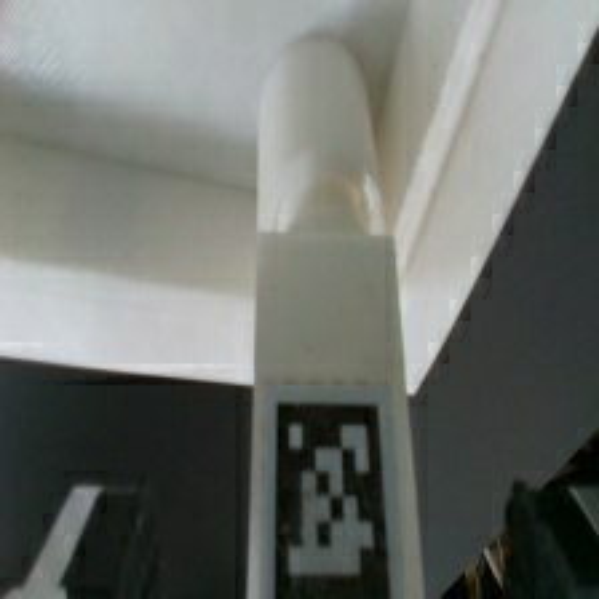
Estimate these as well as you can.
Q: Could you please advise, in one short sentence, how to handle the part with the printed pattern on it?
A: Grip it gently by its sides and avoid scratching or covering the printed pattern.
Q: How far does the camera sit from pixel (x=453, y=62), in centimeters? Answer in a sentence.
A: It's about 9.1 centimetres away.
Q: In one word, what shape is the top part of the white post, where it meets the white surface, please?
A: Cylindrical
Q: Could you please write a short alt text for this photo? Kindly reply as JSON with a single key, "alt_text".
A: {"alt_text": "Close-up of a white post bearing a black-and-white patterned marker, reaching up to the corner of a white object."}
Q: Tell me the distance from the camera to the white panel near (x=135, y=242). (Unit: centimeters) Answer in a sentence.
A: It's about 12.2 centimetres away.
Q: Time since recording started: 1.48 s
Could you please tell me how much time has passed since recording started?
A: 1.48 seconds
